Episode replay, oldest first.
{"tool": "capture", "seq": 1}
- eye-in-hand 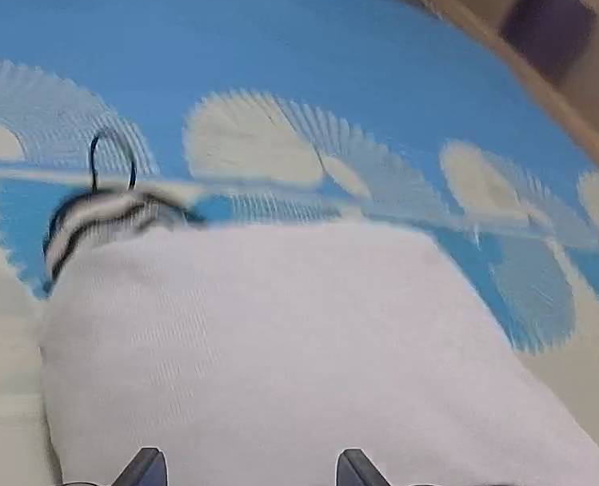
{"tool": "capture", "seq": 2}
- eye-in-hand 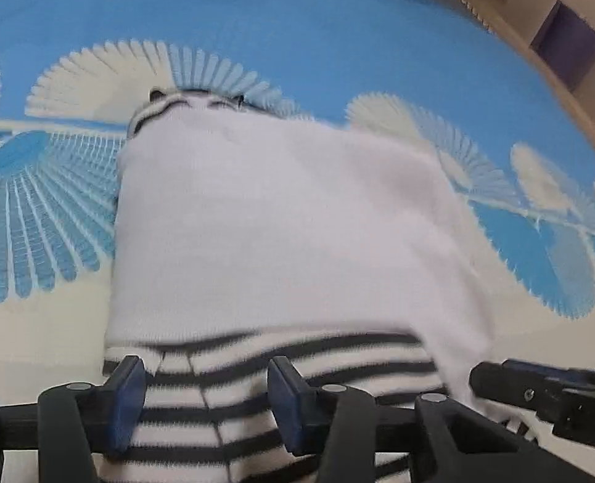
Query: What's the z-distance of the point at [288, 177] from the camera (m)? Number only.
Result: 0.235
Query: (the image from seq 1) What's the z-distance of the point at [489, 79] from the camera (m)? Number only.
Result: 1.020
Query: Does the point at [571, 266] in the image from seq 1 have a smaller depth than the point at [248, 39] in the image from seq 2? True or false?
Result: False.
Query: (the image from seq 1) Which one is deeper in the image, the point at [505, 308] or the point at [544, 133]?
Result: point at [544, 133]
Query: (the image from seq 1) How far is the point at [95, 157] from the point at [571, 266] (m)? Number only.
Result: 0.514
